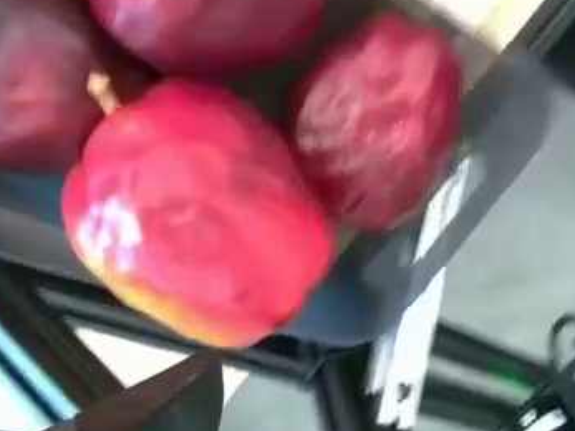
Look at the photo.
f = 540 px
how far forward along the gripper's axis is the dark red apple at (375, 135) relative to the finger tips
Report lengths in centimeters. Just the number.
11.0
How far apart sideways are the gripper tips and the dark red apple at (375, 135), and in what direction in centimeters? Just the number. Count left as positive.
0.5
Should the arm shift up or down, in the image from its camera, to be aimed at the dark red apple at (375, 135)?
up
